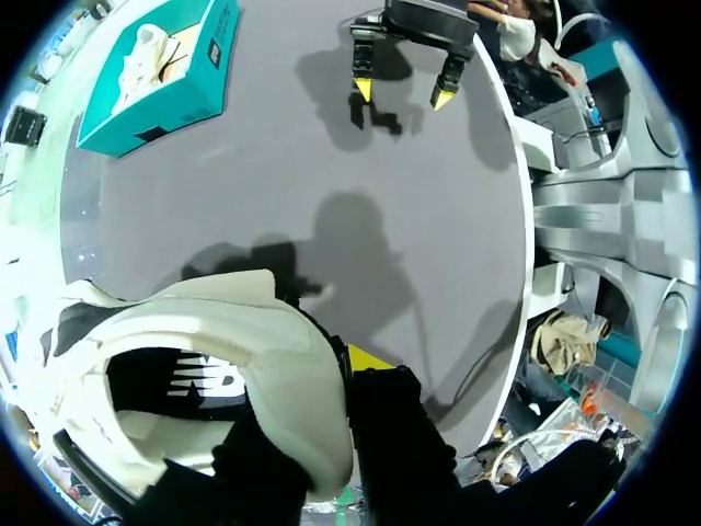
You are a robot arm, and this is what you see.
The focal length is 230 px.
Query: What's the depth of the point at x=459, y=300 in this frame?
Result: 407 millimetres
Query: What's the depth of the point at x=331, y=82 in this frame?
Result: 324 millimetres
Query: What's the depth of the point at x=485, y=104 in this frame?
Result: 354 millimetres
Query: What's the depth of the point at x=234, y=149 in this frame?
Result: 328 millimetres
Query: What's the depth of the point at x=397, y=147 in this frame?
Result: 354 millimetres
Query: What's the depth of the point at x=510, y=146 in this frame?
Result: 374 millimetres
